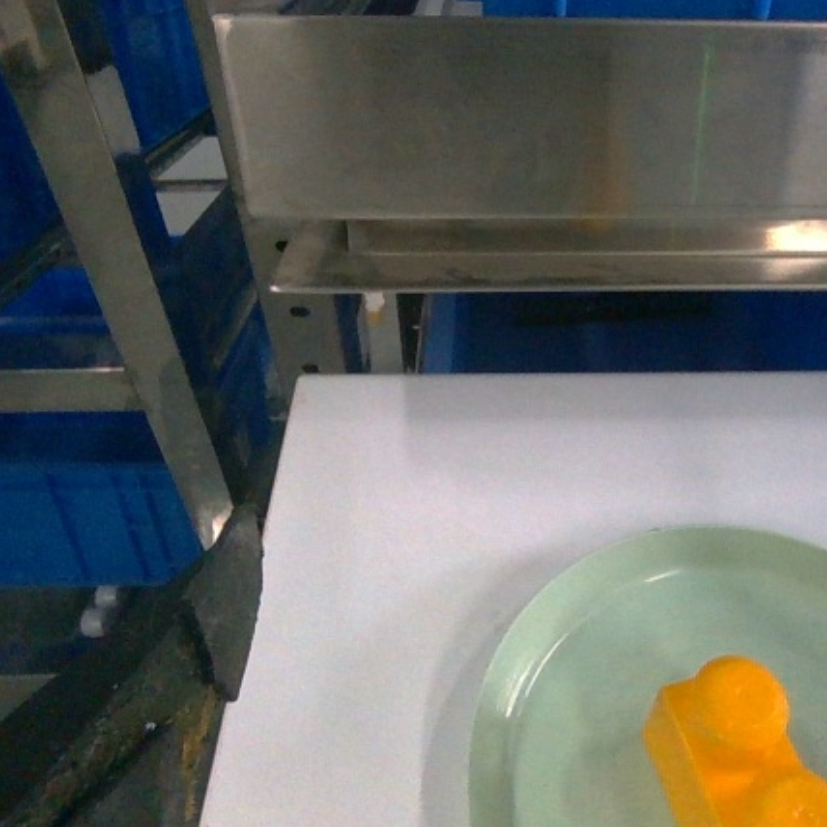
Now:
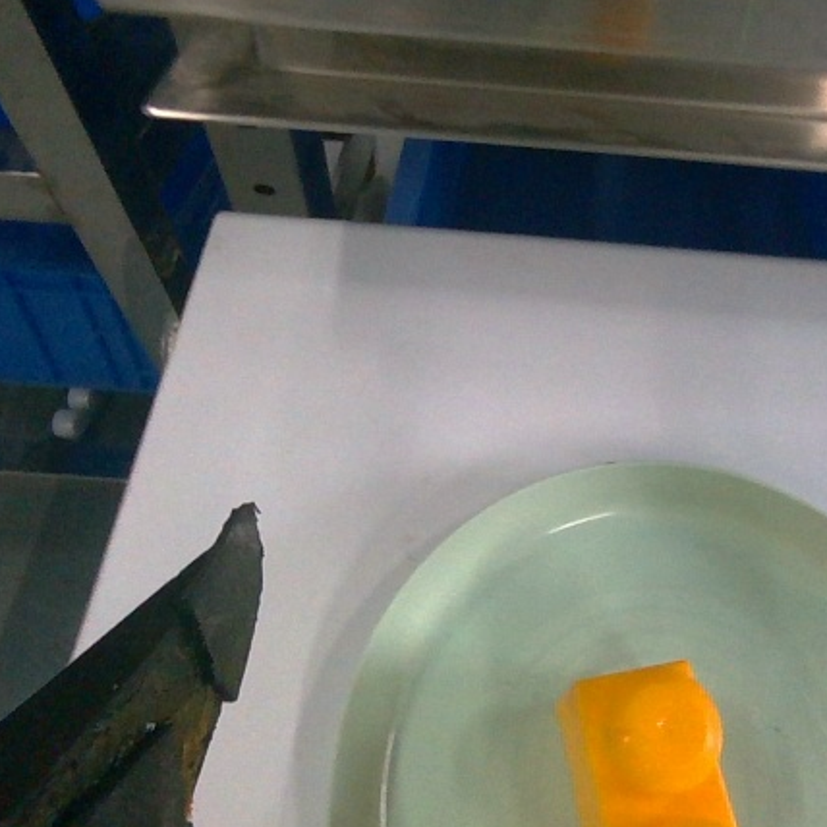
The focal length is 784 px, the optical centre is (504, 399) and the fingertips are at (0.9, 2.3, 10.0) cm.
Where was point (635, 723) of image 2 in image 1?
[718, 693]
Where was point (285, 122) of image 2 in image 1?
[375, 289]
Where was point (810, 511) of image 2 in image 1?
out of view
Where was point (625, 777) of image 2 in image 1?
[713, 745]
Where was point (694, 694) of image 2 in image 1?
[761, 669]
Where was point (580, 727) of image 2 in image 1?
[669, 723]
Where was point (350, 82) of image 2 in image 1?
[419, 258]
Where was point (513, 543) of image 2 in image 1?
[585, 604]
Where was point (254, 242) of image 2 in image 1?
[332, 395]
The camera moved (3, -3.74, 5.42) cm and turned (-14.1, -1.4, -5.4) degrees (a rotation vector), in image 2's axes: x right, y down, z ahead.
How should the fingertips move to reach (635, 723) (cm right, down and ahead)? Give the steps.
Same point in image 1: (718, 693)
Lens distortion: small
Without the rotation = (718, 693) rotated by (14.1, 1.4, 5.4) degrees = (707, 507)
Disparity in y = 507 - 723 = -216 px
Pixels from centre = 507 - 399 = 108 px
Depth = (focal length * move down - pixels from centre * move ahead) / disparity = (784 * (-3.74) - 108 * 5.42) / (-216) = (-2932.16 - 585.36) / (-216) = -3517.52 / (-216) = 16.3 cm
Right of the camera = (x - centre x) * depth / focal length = (635 - 504) * 16.3 / 784 = 2.7 cm
Down from the camera = (y - centre y) * depth / focal length = (723 - 399) * 16.3 / 784 = 6.7 cm
Offset = (right, down, depth) - fingertips = (2.7, 6.7, 16.3) - (0.9, 2.3, 10.0) = (1.8, 4.4, 6.3) cm
Would closing now pinch that exact spot? no
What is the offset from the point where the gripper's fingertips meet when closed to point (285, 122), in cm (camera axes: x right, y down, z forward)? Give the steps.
Same point in image 1: (375, 289)
Lens distortion: small
Without the rotation = (375, 289) rotated by (14.1, 1.4, 5.4) degrees = (407, 70)
Disparity in x = 407 - 285 = 122 px
Pixels from centre = 407 - 504 = -97 px
Depth = (focal length * move right - pixels from centre * move ahead) / disparity = (784 * 3 - (-97) * 5.42) / 122 = (2352 - (-525.74)) / 122 = 2877.74 / 122 = 23.6 cm
Right of the camera = (x - centre x) * depth / focal length = (285 - 504) * 23.6 / 784 = -6.6 cm
Down from the camera = (y - centre y) * depth / focal length = (122 - 399) * 23.6 / 784 = -8.3 cm
Offset = (right, down, depth) - fingertips = (-6.6, -8.3, 23.6) - (0.9, 2.3, 10.0) = (-7.5, -10.6, 13.6) cm
Would closing now pinch that exact spot? no
